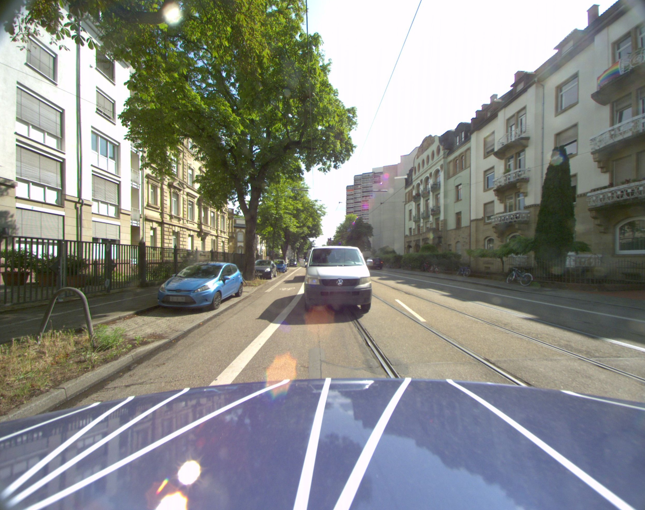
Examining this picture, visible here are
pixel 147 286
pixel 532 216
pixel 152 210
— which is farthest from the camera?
pixel 152 210

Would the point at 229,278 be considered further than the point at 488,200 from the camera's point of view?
No

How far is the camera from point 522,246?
1419 cm

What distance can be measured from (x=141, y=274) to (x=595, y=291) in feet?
67.9

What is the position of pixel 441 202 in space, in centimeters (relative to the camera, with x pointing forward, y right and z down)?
(3261, 1660, -725)

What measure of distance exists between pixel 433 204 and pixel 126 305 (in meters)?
36.4

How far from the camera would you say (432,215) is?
3497cm

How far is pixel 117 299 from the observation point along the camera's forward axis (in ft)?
29.3

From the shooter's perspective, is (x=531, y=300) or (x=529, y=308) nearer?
(x=529, y=308)

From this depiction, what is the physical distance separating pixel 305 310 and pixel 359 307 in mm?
1474

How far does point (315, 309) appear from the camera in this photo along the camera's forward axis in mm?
5946

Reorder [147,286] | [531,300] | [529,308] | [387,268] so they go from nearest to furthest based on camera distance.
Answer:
[529,308]
[531,300]
[147,286]
[387,268]

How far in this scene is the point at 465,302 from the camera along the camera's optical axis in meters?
8.64

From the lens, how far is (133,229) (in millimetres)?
19222

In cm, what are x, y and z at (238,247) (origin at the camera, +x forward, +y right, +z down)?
(4916, -1715, -147)

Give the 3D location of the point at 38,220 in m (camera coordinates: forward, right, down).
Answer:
(12.40, -14.33, -1.73)

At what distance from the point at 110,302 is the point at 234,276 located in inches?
163

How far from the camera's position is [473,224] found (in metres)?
26.2

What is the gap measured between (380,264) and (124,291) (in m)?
28.8

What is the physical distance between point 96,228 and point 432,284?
21.9m

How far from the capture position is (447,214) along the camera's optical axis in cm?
3152

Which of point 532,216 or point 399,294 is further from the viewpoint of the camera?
point 532,216

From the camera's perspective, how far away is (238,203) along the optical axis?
13007 mm
